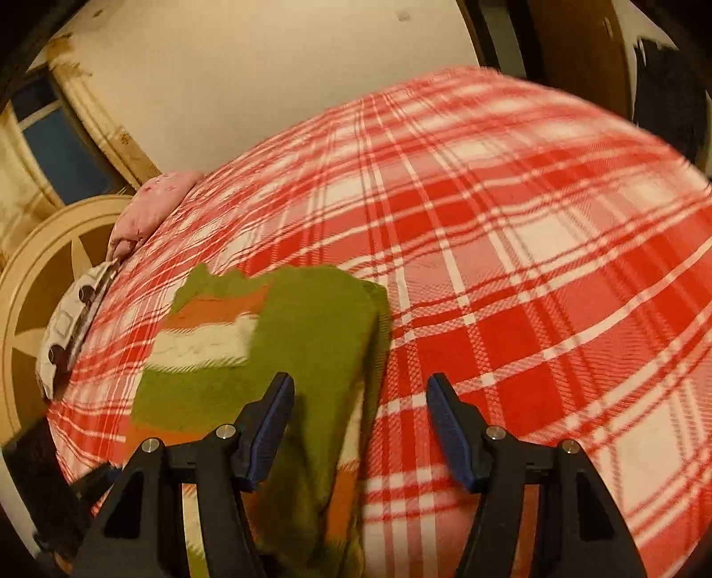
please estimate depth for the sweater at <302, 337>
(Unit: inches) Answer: 6.0 inches
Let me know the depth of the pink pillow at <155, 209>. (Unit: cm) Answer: 88.3 centimeters
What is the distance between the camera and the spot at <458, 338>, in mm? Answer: 149 millimeters
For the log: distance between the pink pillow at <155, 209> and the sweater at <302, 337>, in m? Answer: 1.195 meters
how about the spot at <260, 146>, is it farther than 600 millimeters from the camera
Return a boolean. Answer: True
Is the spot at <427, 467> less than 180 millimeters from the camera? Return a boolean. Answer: True
